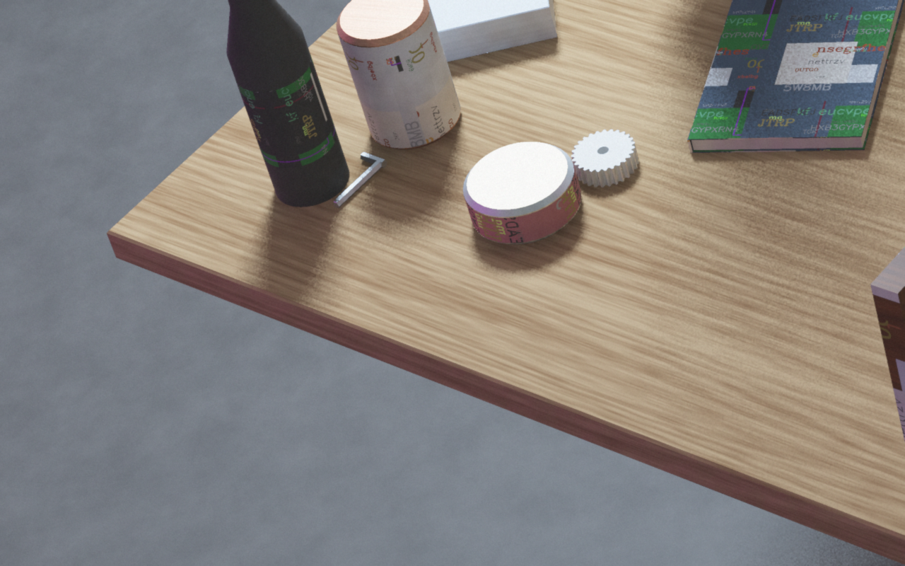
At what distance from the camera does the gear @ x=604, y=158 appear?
8.7 ft.

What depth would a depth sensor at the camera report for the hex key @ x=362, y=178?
8.9 ft.

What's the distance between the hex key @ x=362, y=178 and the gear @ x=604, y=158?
0.6 ft.

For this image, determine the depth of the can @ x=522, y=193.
8.6 ft.

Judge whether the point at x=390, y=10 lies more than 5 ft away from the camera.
Yes.

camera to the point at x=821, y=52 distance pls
8.8 ft.

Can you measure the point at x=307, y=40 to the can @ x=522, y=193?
5.0 ft.

